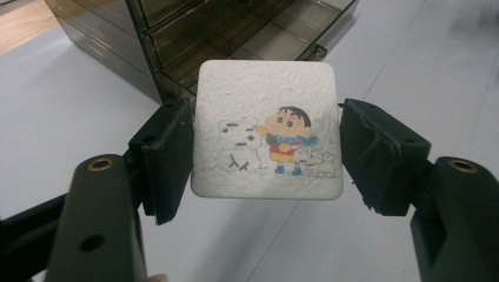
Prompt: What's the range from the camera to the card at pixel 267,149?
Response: The card at pixel 267,149 has a depth from the camera of 9.3 cm.

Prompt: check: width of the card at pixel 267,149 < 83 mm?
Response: yes

